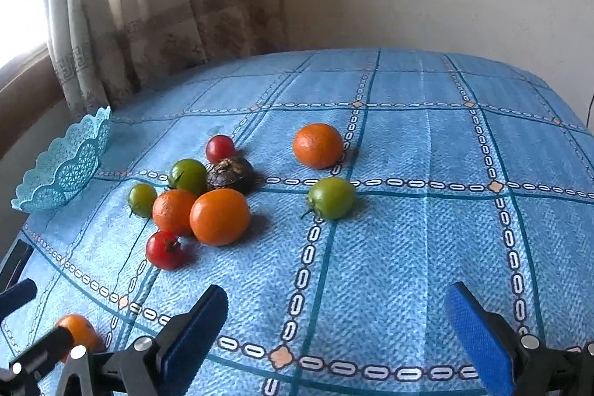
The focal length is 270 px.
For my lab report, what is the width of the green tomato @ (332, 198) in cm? 2.7 centimeters
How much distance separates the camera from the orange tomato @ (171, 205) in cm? 16.4 centimeters
